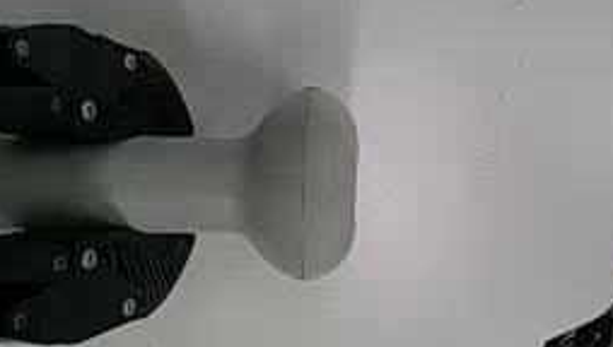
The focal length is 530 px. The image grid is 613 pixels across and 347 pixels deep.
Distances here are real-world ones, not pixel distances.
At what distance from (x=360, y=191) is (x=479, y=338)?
18.0 centimetres

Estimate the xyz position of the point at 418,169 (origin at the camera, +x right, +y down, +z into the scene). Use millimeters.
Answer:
(63, -2, 287)

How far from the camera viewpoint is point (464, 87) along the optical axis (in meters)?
0.281

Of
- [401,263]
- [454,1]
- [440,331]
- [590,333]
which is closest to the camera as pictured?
[454,1]

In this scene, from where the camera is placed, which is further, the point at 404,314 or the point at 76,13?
the point at 404,314

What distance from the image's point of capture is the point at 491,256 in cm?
34.5

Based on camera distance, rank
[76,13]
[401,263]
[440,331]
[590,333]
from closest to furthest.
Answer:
[76,13], [401,263], [440,331], [590,333]

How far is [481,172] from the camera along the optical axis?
311mm

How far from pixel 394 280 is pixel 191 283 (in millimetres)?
123

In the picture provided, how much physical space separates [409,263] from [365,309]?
3.8 centimetres

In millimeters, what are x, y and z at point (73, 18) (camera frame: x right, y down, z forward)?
(-80, -54, 189)

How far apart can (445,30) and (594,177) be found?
194 millimetres

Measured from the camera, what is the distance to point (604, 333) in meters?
2.005

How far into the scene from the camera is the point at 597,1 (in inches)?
11.89

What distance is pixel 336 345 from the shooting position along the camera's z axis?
1.011ft

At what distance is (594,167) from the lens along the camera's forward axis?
0.363 m

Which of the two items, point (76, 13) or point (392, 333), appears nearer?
point (76, 13)

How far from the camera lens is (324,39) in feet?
0.767

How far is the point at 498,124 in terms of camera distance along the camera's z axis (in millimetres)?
302

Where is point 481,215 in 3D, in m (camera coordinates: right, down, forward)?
(0.112, 0.027, 0.325)

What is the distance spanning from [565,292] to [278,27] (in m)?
0.332

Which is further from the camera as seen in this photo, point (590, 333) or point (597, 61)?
point (590, 333)

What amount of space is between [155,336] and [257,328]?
5.2 centimetres
